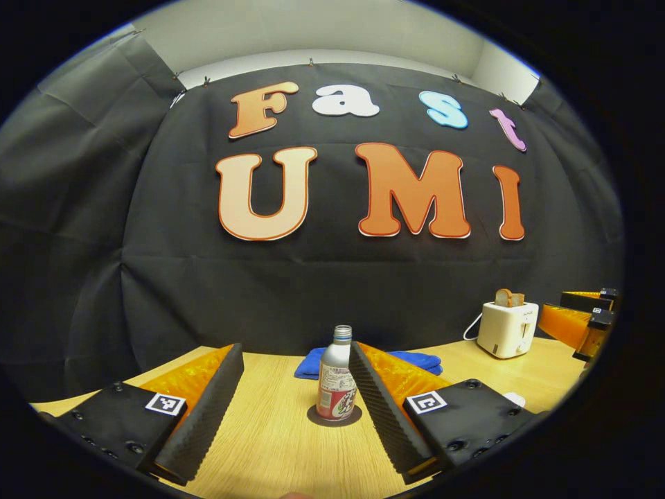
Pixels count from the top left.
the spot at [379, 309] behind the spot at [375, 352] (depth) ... 52.6 cm.
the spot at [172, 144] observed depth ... 64.7 cm.
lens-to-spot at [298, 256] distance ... 65.4 cm.
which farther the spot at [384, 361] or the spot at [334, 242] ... The spot at [334, 242].
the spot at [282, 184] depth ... 66.7 cm.
